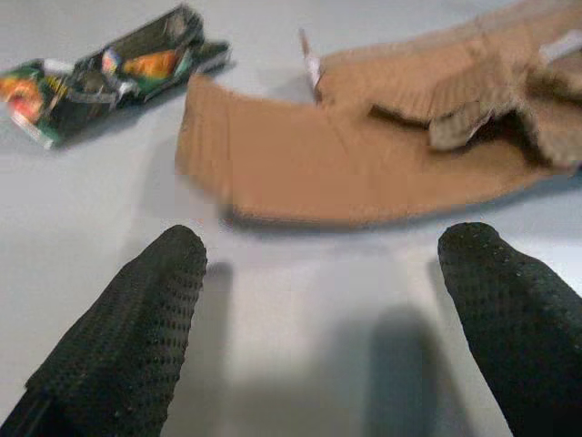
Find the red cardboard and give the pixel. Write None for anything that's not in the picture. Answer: None
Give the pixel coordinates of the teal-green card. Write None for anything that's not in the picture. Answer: None
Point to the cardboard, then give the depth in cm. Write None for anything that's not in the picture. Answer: (365,156), 15 centimeters
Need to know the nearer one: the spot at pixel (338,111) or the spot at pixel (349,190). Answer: the spot at pixel (349,190)
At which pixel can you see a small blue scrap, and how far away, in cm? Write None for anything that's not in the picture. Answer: None
